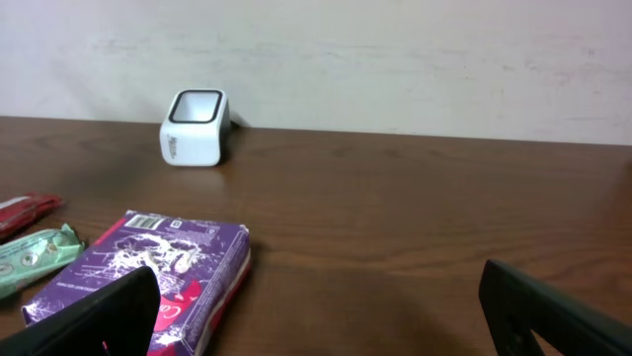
Sideways distance, fingertips to the teal packet? Answer: It's 24.9 cm left.
What's the lateral misalignment of the purple box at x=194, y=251 relative to the jaws? Answer: From here, 9.5 cm left.
How far must you still advance to be level with the purple box? Answer: It's 13.3 cm.
Depth to the teal packet, please. Answer: The camera is 29.1 cm from the teal packet.
